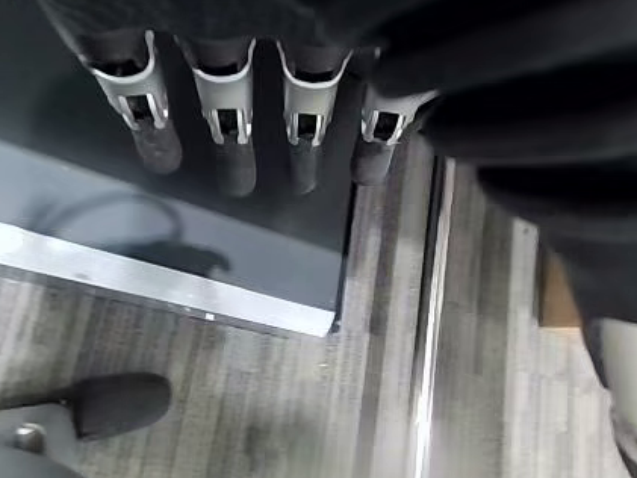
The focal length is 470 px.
1. How far does the point at column 469, row 416 sit from the point at column 153, row 61?
A) 19.0 cm
B) 68.8 cm
C) 36.1 cm
D) 10.0 cm
B
2. Of the point at column 469, row 416 and the point at column 152, row 253, which has the smaller depth?
A) the point at column 469, row 416
B) the point at column 152, row 253
B
3. In terms of depth, which comes first from the camera: the point at column 524, row 192 or the point at column 147, row 197?
A) the point at column 147, row 197
B) the point at column 524, row 192
B
4. How far from the camera would you say the point at column 217, row 27 is?
A) 1.8 cm
B) 3.0 cm
C) 5.0 cm
D) 8.2 cm
D
5. Between the point at column 153, row 61 and the point at column 257, row 368, which is nearer the lens?
A) the point at column 153, row 61
B) the point at column 257, row 368
A
6. I'm wondering how far the point at column 152, row 253 is from the point at column 524, row 192.
A) 17.5 cm
B) 35.8 cm
B
